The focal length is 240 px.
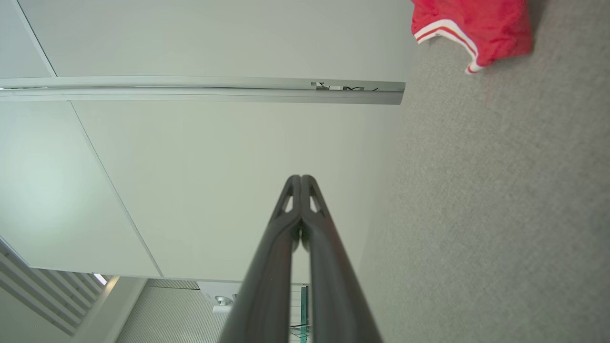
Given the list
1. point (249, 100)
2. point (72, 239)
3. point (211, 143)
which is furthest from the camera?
point (72, 239)

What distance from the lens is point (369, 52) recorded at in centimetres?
60.2

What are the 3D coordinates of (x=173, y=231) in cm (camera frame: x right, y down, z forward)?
(-58.1, 28.5, 102.7)

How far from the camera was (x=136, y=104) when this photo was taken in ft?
2.30

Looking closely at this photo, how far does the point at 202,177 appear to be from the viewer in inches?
33.59

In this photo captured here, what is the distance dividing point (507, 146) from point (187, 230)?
1125 millimetres

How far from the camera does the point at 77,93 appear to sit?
0.68 m

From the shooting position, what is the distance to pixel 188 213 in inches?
37.74

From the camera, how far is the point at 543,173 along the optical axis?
13.4 cm

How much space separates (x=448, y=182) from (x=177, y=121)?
75.4cm

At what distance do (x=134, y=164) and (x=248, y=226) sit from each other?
489mm

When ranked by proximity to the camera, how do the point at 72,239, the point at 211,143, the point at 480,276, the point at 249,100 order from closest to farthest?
the point at 480,276 → the point at 249,100 → the point at 211,143 → the point at 72,239

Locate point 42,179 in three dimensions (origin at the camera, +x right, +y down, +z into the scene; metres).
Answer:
(-1.038, 0.049, 0.874)

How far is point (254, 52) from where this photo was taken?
61.1 cm

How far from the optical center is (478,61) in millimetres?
163

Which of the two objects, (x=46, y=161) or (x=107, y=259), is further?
(x=107, y=259)

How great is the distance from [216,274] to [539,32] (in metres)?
1.39

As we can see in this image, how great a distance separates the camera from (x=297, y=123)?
0.72 meters

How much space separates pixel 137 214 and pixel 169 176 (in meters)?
0.30

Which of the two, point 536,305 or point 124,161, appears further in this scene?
point 124,161

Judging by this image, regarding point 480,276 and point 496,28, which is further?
point 480,276

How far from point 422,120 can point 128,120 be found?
0.84 meters

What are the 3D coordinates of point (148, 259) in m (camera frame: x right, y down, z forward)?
(-0.777, 0.460, 1.146)
